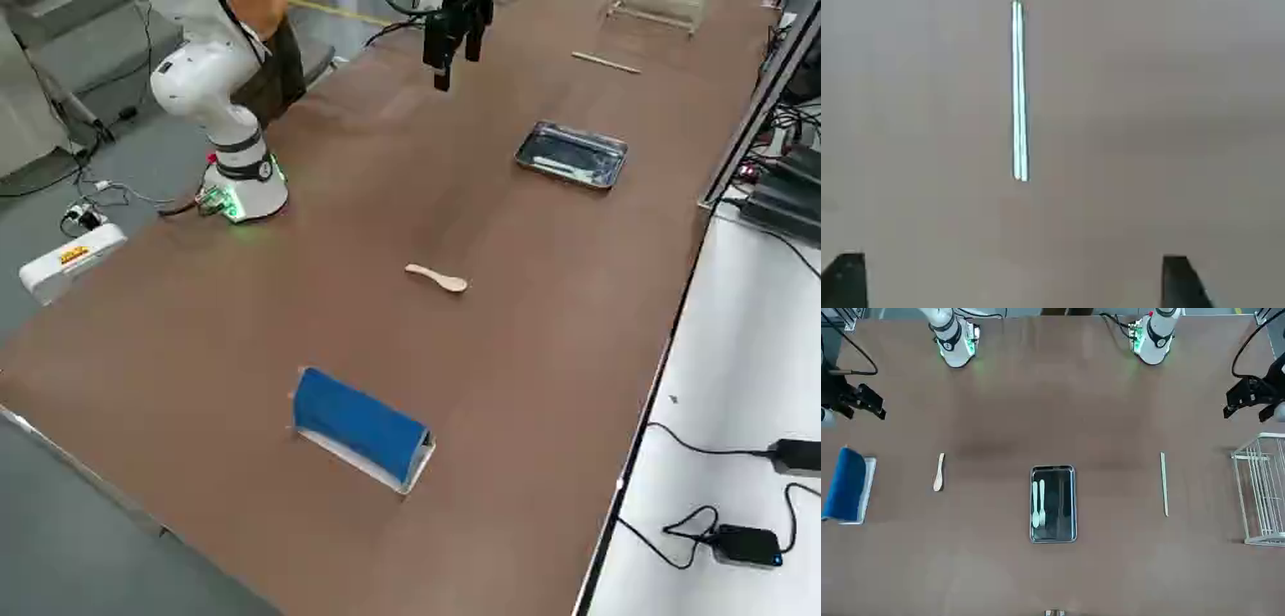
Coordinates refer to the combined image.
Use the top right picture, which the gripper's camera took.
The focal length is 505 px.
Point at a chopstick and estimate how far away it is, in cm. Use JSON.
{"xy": [1018, 92], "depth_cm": 64.2}
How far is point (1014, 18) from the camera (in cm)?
62.9
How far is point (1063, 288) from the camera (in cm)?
68.1
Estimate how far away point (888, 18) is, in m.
0.626
